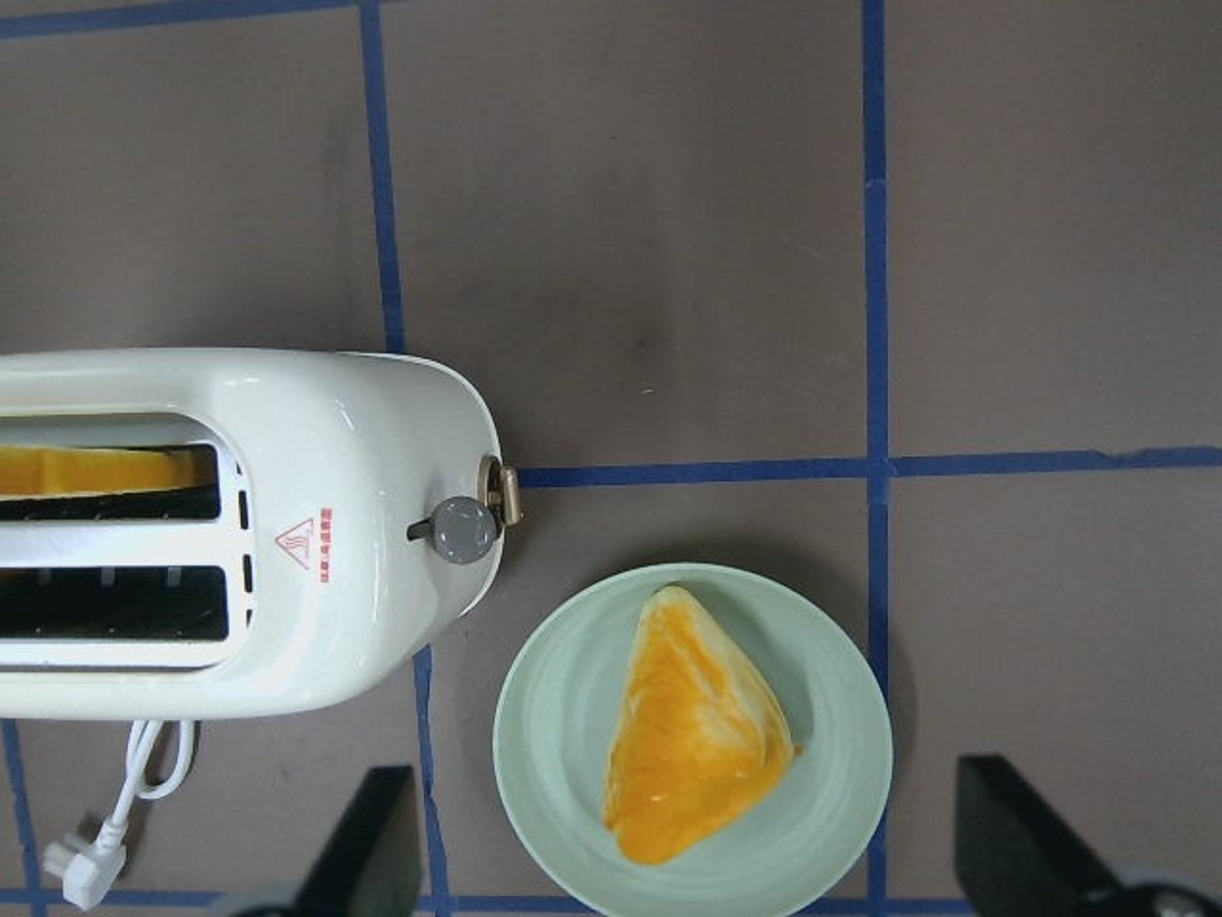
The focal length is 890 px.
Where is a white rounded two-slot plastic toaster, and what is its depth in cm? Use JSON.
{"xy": [270, 583], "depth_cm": 29.7}
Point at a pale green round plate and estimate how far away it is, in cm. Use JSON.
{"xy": [791, 849], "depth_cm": 45.9}
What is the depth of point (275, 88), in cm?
43.7
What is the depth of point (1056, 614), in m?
0.440
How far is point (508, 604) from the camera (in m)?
0.464
